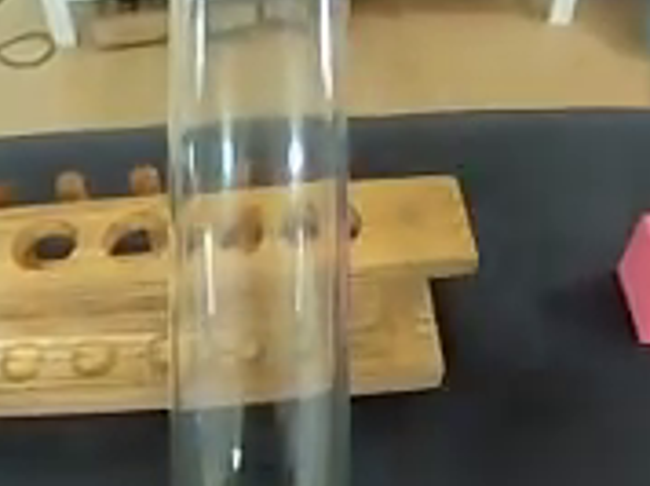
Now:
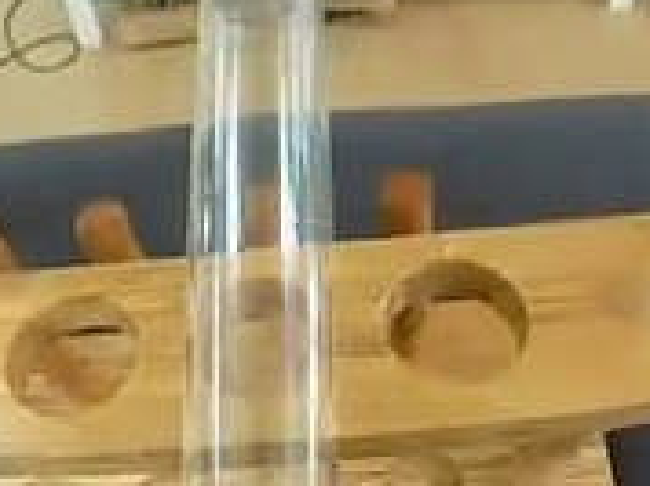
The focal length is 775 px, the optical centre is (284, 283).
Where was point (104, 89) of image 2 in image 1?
[77, 86]
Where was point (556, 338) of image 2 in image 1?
[376, 236]
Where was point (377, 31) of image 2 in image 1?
hidden
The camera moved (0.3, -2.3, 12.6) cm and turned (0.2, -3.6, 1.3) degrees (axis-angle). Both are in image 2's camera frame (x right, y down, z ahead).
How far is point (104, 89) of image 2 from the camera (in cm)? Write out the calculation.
Same point in image 1: (77, 86)
Lens distortion: too large to triangulate
Estimated depth: about 147.7 cm
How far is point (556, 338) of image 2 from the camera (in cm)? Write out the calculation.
Same point in image 1: (376, 236)
Lens distortion: too large to triangulate
Estimated depth: about 10.9 cm
